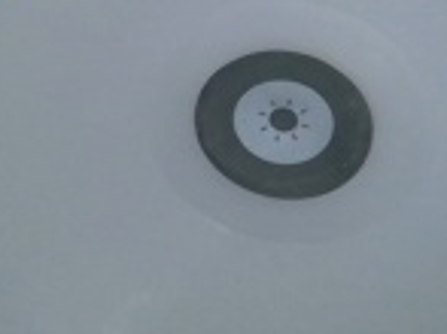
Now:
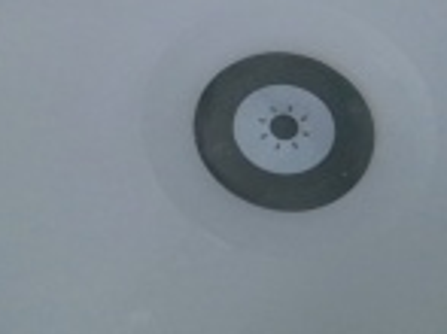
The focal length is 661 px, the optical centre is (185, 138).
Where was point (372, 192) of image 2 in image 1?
moved
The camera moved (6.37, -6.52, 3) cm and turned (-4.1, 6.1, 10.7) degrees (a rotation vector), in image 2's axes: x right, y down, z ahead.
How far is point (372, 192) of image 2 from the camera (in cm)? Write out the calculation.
In image 1: it moved, so can't triangulate
Depth ≈ 6.2 cm
